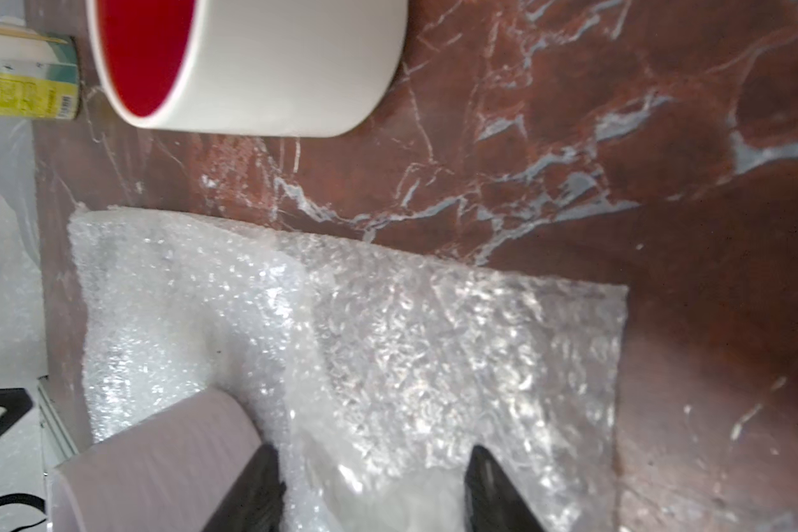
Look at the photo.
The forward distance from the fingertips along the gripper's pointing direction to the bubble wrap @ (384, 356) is 7.5 cm.
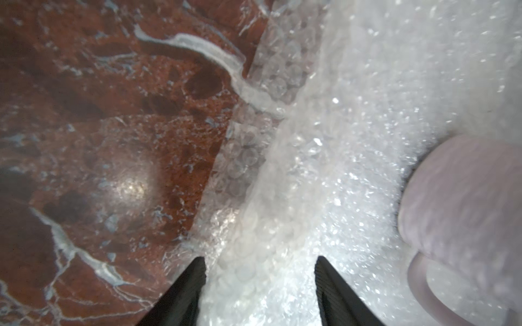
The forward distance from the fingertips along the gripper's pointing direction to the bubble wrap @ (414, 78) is 7.9 cm.
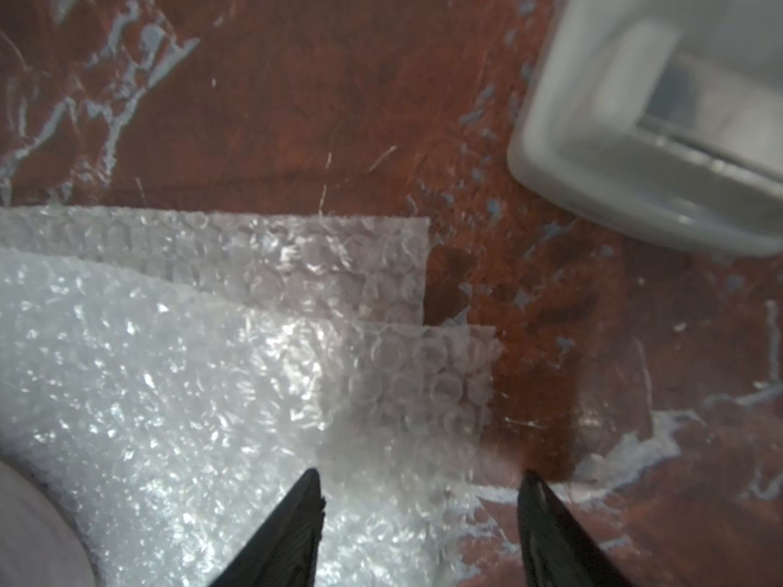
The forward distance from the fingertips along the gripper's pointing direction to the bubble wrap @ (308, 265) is 2.9 cm.
